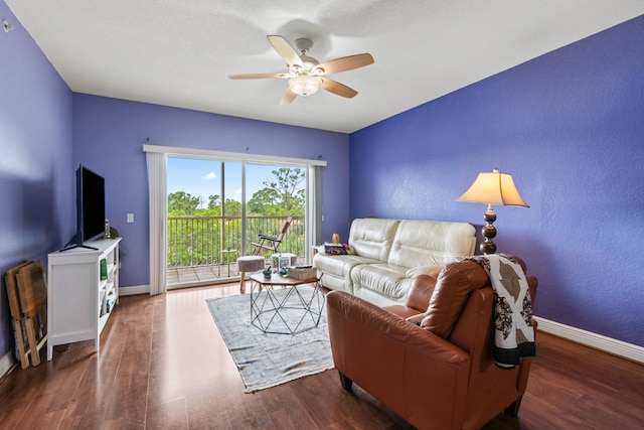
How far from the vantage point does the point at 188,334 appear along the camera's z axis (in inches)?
107

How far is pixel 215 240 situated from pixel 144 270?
4.35ft

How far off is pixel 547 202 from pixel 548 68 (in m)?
1.23

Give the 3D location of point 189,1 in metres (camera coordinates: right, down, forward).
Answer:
(-0.90, -1.44, 2.00)

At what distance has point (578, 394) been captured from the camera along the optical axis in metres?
1.84

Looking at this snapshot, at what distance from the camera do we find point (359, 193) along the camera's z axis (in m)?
5.34

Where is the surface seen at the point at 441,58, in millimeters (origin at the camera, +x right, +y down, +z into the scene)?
(1121, -1466, 2771)

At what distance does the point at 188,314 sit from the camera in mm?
3227

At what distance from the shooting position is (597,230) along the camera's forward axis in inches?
95.8

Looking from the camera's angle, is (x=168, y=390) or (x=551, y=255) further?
(x=551, y=255)

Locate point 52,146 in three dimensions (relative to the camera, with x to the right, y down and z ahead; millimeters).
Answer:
(-2676, -680, 2932)

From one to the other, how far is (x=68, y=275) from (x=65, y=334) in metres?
0.46

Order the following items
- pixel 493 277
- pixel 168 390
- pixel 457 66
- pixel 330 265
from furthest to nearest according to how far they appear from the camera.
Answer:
pixel 330 265 → pixel 457 66 → pixel 168 390 → pixel 493 277

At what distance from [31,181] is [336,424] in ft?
9.81

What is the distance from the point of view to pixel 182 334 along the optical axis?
8.94 feet

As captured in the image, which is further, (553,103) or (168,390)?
(553,103)

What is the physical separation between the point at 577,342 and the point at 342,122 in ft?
13.0

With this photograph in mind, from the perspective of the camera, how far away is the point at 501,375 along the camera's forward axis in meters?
1.46

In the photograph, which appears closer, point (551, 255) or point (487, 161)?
point (551, 255)

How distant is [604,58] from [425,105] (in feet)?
6.09

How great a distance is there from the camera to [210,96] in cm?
370

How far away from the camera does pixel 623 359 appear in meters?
2.28

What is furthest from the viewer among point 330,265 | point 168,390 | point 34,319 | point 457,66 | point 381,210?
point 381,210
